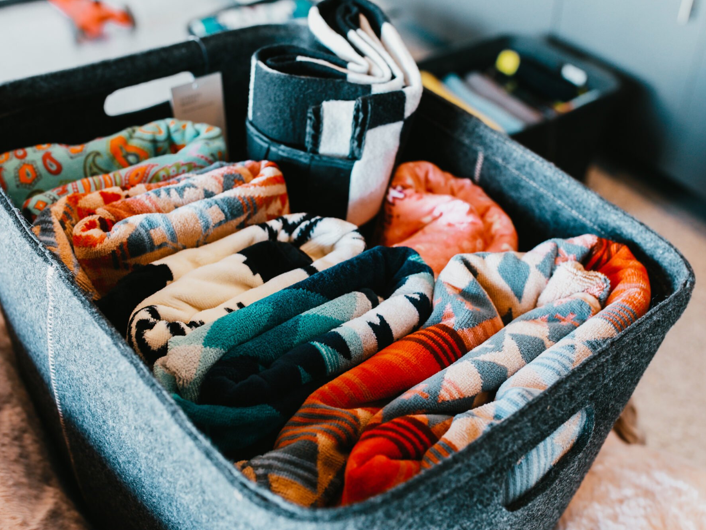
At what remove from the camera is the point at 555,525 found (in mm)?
640

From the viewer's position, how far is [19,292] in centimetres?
52

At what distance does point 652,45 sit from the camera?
4.78ft

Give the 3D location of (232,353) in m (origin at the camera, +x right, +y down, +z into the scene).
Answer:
(-0.09, 0.07, 0.46)

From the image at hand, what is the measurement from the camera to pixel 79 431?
1.70 feet

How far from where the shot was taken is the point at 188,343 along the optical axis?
45 centimetres

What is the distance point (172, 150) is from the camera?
0.72m

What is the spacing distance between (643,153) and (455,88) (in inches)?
20.6

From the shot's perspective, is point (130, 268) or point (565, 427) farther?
point (130, 268)

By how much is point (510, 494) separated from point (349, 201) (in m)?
0.35

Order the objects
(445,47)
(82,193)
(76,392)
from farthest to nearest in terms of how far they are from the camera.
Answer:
(445,47) > (82,193) > (76,392)

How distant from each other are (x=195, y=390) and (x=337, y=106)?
12.8 inches

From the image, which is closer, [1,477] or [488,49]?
[1,477]

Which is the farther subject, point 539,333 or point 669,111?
point 669,111

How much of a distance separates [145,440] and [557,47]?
1.56 m

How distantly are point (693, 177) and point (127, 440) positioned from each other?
1.48 meters

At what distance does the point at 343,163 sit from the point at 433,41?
5.46ft

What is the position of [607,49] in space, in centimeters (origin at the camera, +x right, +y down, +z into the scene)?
(63, -54, 156)

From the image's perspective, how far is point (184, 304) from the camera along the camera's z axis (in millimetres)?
498

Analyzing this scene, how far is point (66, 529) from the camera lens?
21.6 inches

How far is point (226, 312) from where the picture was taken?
19.6 inches

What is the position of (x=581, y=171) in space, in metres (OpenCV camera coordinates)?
(0.56, -0.23, 1.52)

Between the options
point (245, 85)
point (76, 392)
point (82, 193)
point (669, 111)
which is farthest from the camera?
point (669, 111)
